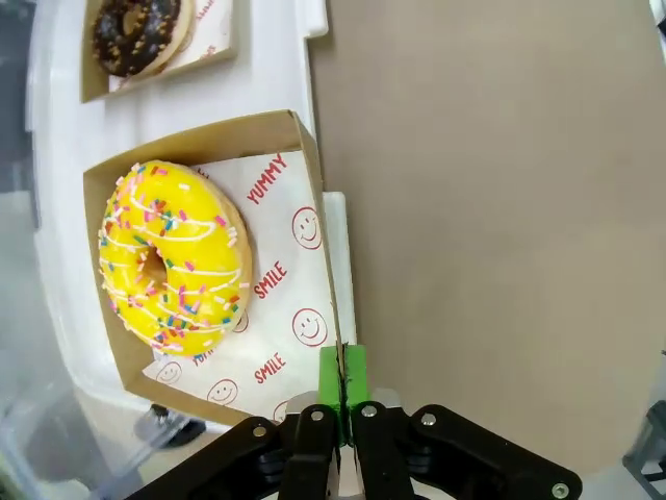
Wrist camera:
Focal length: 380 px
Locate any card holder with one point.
The camera can't see the card holder from here.
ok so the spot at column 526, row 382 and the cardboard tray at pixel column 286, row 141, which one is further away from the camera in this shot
The spot at column 526, row 382 sits farther back.
